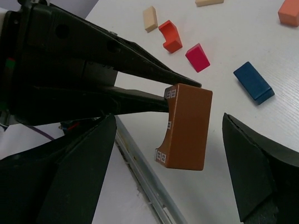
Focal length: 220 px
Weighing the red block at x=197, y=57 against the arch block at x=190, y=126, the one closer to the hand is the arch block.
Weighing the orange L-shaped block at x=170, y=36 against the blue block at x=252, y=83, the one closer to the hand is the blue block.
